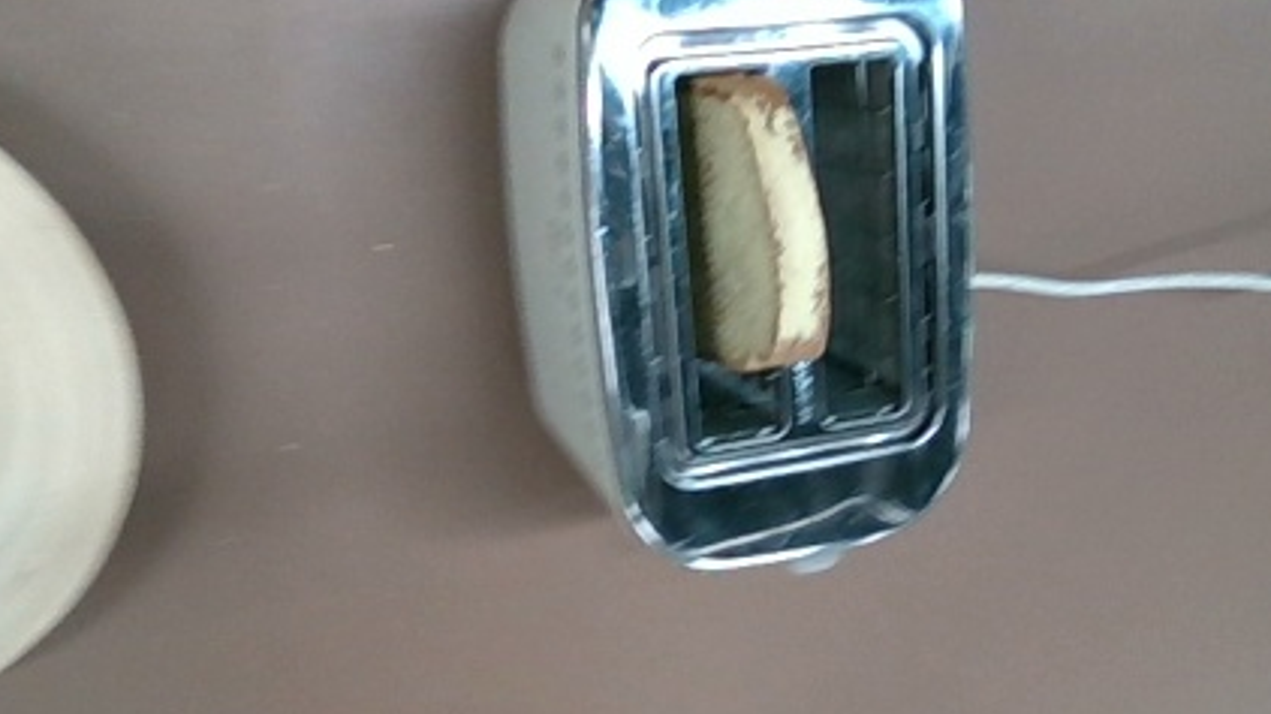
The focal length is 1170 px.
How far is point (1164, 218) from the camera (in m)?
0.688
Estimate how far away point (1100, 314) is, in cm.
69.1
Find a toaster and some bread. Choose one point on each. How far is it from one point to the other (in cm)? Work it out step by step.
Toaster: at (832, 1), depth ≈ 41.2 cm
Bread: at (757, 230), depth ≈ 39.8 cm
Difference across the image ≈ 8.8 cm
Depth difference = 41.2 − 39.8 = 1.4 cm
Straight-line distance = √(difference across the image² + depth difference²) = √(8.8² + 1.4²) = 8.9 cm
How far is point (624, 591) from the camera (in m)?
0.646
